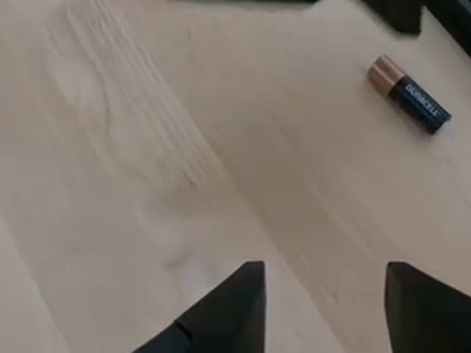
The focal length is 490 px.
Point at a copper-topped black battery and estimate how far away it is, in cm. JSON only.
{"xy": [397, 88], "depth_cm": 25.4}
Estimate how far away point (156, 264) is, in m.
0.211
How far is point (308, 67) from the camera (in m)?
0.263
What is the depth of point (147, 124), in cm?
23.6
